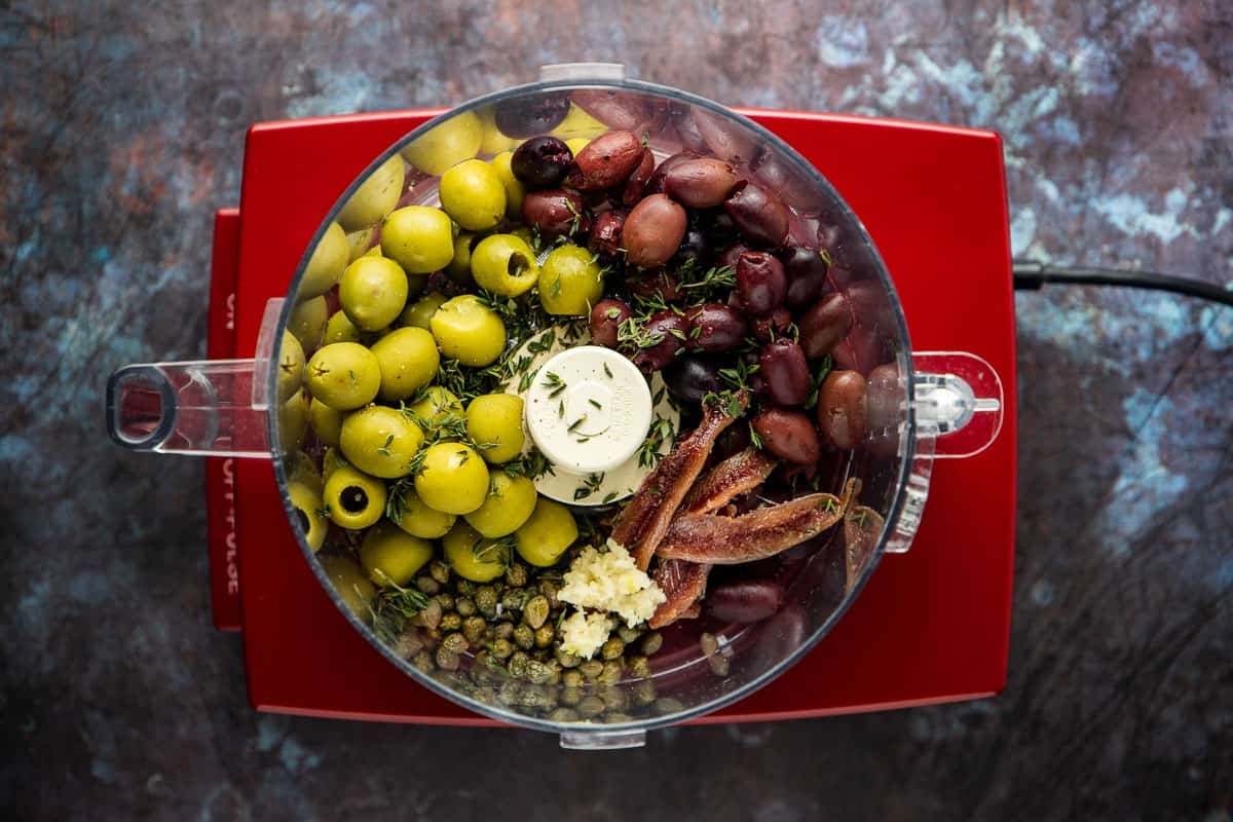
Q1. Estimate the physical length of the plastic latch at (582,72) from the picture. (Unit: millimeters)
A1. 25

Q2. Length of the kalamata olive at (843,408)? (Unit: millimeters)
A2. 23

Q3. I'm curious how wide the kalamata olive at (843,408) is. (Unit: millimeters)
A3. 14

